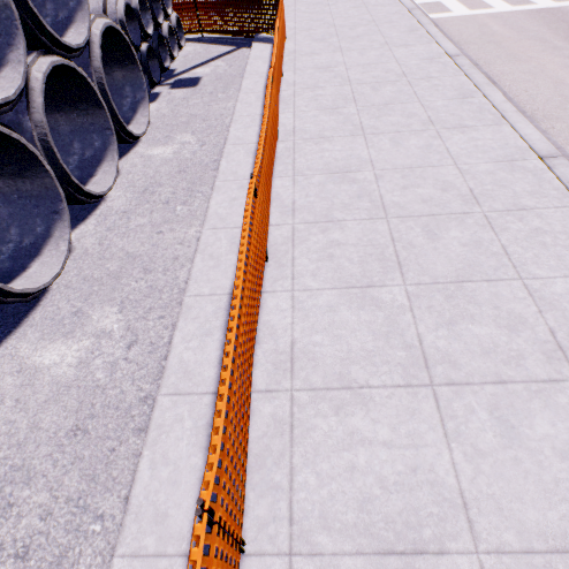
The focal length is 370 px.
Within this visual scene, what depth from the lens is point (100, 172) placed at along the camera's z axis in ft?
22.0

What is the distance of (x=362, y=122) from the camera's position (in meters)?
7.07

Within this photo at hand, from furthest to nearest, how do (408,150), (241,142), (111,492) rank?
(241,142) > (408,150) > (111,492)

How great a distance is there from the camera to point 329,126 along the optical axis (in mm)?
7094

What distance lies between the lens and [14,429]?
346cm

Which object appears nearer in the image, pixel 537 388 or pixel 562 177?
pixel 537 388

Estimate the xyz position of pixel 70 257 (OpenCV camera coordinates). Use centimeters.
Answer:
(-296, -36, 525)

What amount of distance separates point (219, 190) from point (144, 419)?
366 centimetres

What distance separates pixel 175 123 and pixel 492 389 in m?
7.87

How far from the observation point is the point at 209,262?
4.67 metres

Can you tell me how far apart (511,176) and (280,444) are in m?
5.01

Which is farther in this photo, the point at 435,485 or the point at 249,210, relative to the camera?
the point at 249,210

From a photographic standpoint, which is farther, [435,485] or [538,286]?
[538,286]

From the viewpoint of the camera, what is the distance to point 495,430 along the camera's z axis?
2.85 metres

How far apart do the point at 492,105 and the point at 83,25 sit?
718 cm

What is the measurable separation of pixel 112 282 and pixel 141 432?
2.20 m

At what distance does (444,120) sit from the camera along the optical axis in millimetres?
6828

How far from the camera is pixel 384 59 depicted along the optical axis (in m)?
9.48

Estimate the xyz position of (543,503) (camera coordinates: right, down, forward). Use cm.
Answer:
(183, 156, 246)

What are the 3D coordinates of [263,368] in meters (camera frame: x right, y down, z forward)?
(-0.20, 0.81, 3.49)

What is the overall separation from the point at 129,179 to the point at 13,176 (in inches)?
74.0

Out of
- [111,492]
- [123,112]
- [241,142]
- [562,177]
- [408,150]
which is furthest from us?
[123,112]

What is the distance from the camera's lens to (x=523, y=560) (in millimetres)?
2249
